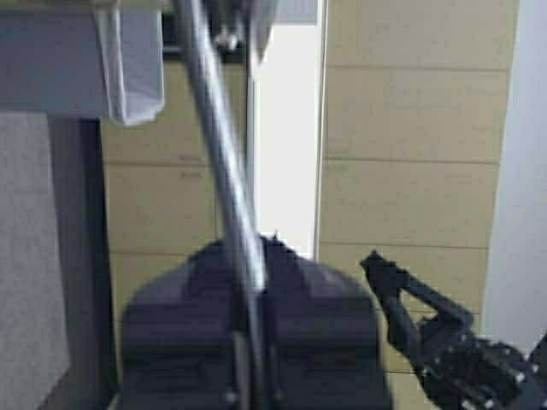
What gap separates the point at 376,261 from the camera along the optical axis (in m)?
0.438
